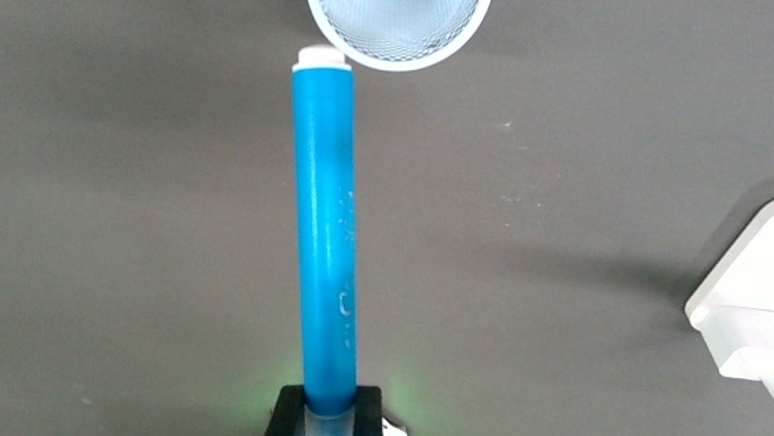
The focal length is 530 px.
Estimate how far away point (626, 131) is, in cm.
40.7
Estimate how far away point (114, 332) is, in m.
0.648
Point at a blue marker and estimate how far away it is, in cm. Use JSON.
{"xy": [321, 73], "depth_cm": 12.6}
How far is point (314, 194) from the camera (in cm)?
13.3
